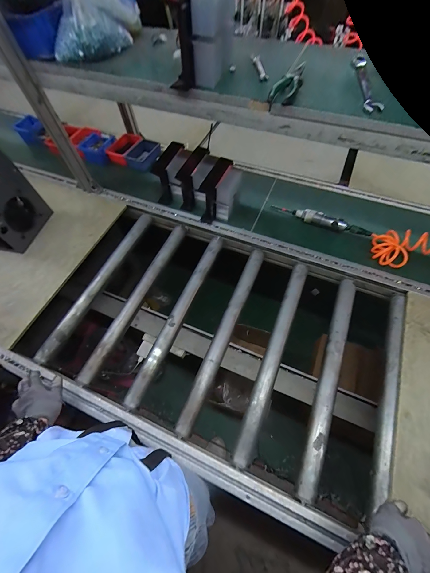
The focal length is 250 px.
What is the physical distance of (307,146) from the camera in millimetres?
1042

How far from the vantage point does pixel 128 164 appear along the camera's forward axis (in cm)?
101.3

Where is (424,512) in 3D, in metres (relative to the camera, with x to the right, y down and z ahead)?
(0.414, 0.448, 0.488)

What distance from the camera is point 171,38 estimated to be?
0.653m

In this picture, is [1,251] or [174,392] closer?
[1,251]

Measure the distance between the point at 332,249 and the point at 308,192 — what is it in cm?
26.0

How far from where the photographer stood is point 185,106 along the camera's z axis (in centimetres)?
59.5

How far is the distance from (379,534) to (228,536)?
82.8cm

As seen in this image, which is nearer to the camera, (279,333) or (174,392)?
(279,333)

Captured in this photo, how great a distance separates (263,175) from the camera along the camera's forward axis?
974mm

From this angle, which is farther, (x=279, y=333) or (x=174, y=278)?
(x=174, y=278)

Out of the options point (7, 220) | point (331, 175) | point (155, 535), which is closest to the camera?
point (155, 535)

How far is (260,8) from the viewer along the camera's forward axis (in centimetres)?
149.0

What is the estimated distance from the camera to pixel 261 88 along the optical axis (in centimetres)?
56.5

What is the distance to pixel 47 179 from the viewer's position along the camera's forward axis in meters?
1.110

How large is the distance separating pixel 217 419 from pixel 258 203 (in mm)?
1020

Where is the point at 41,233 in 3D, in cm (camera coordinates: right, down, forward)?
(-63.0, -19.1, 89.3)

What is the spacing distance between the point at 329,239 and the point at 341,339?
13.38 inches

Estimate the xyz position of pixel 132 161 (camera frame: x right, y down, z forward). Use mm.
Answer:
(-336, -510, 1009)

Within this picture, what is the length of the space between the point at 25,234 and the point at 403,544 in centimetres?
123.1

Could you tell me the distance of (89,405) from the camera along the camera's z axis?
2.009ft

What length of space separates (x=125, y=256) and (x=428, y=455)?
98.6cm

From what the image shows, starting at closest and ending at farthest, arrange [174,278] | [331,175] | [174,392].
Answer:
[331,175]
[174,392]
[174,278]
